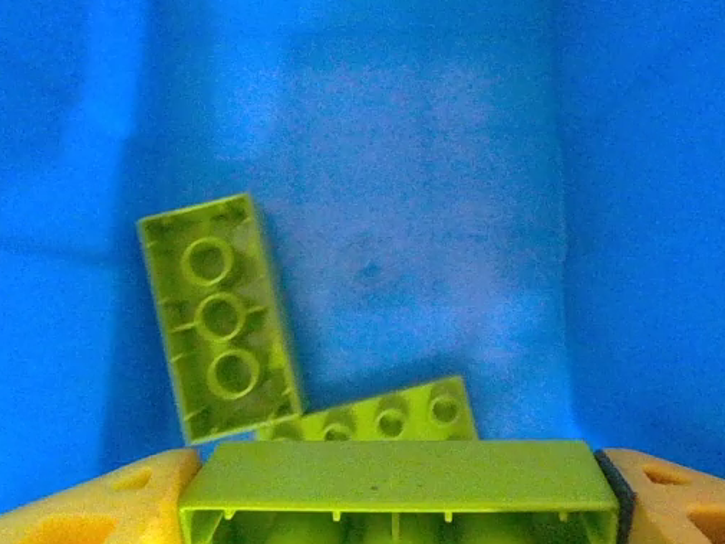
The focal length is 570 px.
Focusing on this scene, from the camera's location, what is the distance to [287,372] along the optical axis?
0.16 metres

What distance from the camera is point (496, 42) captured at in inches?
7.21

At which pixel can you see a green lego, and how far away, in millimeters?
[398, 480], 80 millimeters

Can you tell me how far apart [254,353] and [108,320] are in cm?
3.9

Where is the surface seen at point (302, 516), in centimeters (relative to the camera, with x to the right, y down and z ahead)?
(-0.9, 3.5, 8.2)

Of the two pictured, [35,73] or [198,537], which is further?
[35,73]

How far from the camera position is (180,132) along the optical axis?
0.18 m

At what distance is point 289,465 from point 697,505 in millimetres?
55

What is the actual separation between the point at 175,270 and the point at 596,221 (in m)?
0.12

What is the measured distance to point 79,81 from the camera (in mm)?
142

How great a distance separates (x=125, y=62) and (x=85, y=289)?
68 millimetres

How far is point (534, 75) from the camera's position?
0.597ft

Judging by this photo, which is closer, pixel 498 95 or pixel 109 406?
pixel 109 406

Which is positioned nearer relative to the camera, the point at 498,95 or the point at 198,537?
the point at 198,537

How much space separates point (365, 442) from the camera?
89mm

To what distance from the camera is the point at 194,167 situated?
0.18m

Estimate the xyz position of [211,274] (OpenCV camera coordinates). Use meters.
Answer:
(-0.043, 0.001, 0.165)

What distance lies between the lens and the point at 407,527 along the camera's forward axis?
80 millimetres
